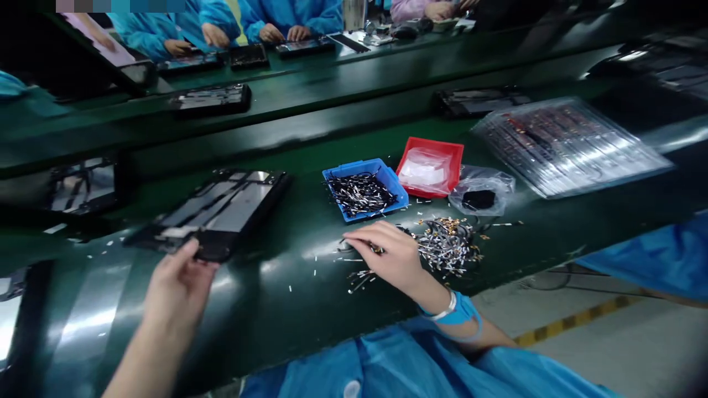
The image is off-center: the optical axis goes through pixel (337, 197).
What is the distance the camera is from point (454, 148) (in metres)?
0.340

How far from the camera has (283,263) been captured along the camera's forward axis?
30.6 cm

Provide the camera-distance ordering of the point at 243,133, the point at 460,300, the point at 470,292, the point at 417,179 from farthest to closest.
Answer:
the point at 243,133, the point at 417,179, the point at 470,292, the point at 460,300

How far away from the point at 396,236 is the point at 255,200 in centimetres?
24.1

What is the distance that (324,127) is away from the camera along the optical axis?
0.505m

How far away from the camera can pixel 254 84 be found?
63.5cm

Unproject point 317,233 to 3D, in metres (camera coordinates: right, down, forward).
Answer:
(-0.038, 0.093, 0.330)

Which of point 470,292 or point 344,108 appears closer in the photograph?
point 470,292

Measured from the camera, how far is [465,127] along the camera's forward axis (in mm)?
447

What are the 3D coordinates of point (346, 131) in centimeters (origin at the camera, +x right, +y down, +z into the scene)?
(2.6, -24.8, 48.7)

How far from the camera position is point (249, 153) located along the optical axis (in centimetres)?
45.6

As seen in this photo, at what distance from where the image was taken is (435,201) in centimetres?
36.1

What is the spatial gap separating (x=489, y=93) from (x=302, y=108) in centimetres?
54.8

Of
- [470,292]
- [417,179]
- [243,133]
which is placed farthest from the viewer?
[243,133]

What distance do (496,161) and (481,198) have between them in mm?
156

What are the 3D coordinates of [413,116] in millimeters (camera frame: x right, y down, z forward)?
(217, -309, 491)

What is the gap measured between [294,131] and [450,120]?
0.431 m

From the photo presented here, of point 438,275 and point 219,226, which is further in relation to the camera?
point 438,275

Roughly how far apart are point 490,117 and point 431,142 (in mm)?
181

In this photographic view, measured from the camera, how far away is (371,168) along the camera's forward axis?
1.198 feet

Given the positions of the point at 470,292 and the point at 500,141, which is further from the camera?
the point at 500,141

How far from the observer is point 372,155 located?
0.427m

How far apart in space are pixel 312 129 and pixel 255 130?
17.8 cm
